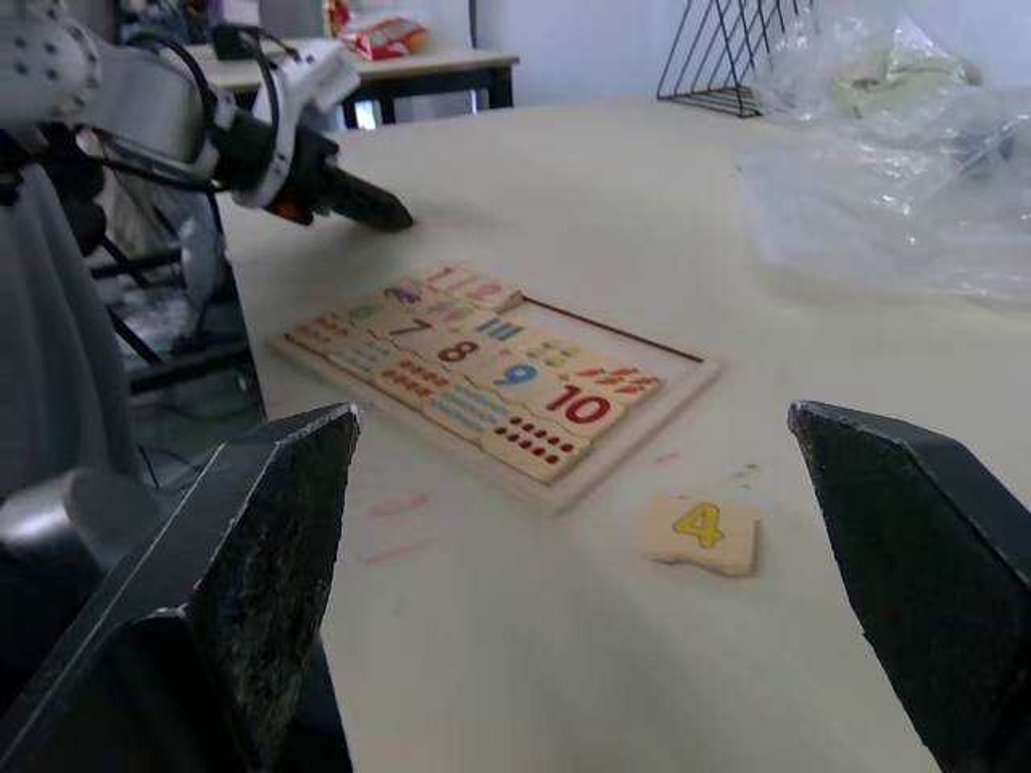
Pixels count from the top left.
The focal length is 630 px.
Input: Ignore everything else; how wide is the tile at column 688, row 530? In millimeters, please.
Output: roughly 35 millimeters
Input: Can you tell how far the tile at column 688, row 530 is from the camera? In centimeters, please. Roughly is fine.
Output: Estimated at 21 centimeters.
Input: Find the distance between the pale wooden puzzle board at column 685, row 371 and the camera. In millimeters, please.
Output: Depth: 292 millimeters.
